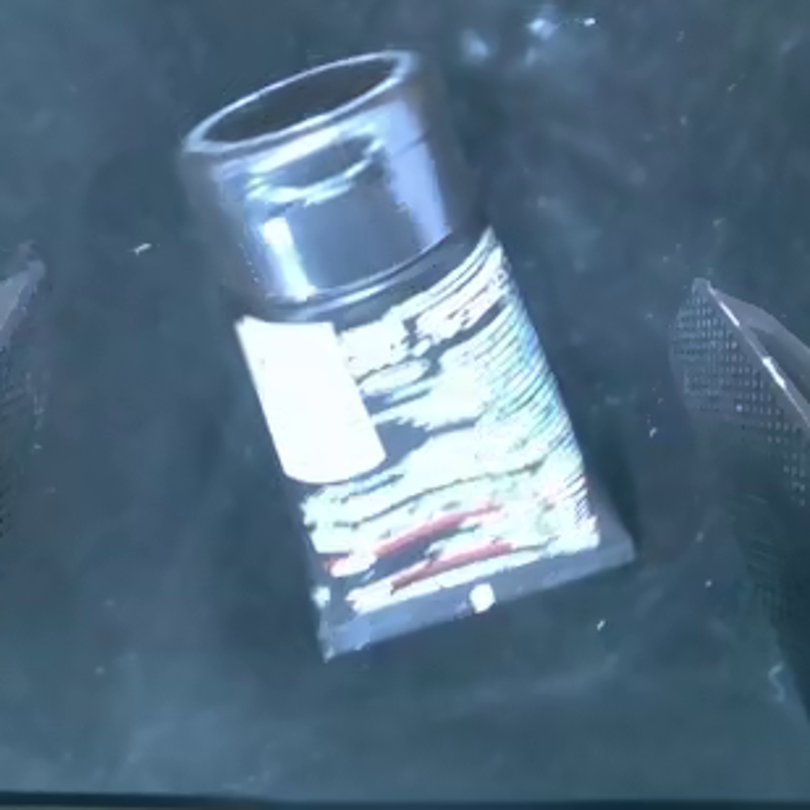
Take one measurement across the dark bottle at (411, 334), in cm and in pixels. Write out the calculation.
Real span ≈ 4.9 cm
Edges: (257, 387), (518, 299)
Span in pixels = sqrt((518 - 257)^2 + (387 - 299)^2) = 275 px
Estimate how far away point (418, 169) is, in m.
0.134
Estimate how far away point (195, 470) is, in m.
0.192
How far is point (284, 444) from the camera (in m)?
0.162
